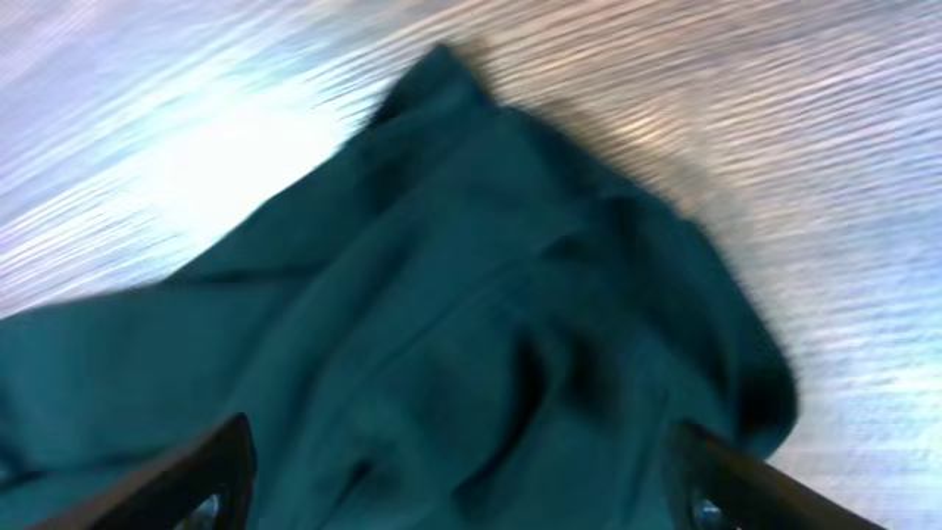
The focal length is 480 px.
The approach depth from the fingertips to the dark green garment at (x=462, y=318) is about 2.6 in.
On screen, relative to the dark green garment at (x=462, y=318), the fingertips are lower.
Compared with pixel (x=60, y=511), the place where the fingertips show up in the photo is higher.
